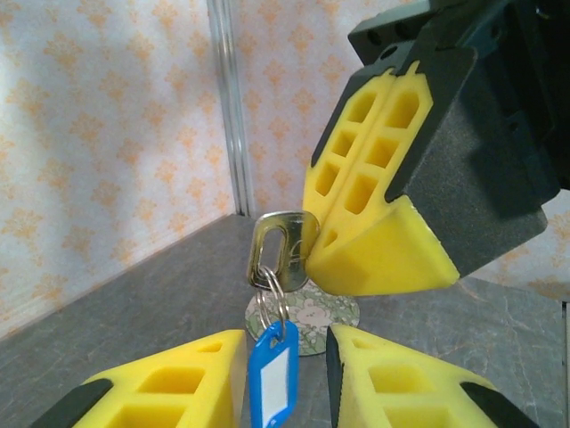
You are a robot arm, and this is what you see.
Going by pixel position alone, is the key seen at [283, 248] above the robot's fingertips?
yes
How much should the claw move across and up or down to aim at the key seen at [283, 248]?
left: 0.1 centimetres; up: 2.0 centimetres
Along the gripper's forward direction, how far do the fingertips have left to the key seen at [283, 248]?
approximately 1.7 centimetres
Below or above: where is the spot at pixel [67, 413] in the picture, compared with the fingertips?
below
